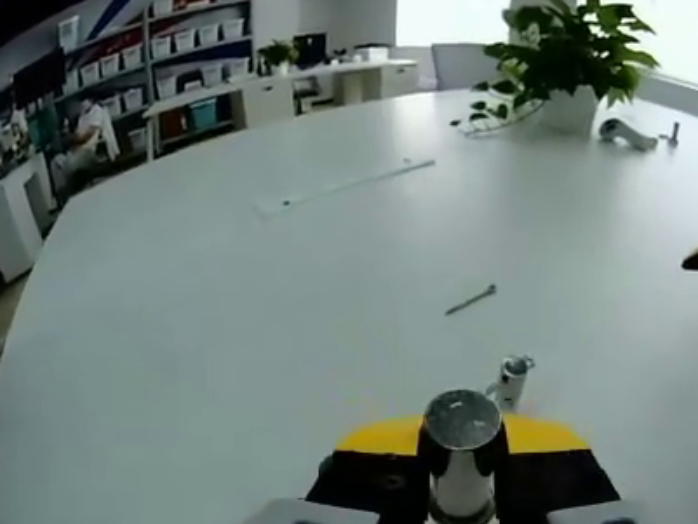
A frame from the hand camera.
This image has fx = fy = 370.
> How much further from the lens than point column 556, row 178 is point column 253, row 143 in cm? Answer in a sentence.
How much farther point column 253, row 143 is than point column 556, row 178 from the camera: 32.9 cm.
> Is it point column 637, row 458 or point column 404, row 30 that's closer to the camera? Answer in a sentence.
Of point column 637, row 458 and point column 404, row 30, the lower depth value goes to point column 637, row 458.
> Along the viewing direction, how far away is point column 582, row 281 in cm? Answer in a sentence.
The distance between the lens and point column 582, row 281 is 29.1 cm.
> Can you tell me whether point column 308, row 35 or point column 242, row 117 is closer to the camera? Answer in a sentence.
Between point column 308, row 35 and point column 242, row 117, the one more in the foreground is point column 242, row 117.
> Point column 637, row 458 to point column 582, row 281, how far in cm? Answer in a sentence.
Going straight from point column 637, row 458 to point column 582, row 281 covers 18.6 cm.
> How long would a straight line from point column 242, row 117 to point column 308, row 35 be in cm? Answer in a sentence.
Going straight from point column 242, row 117 to point column 308, row 35 covers 121.8 cm.
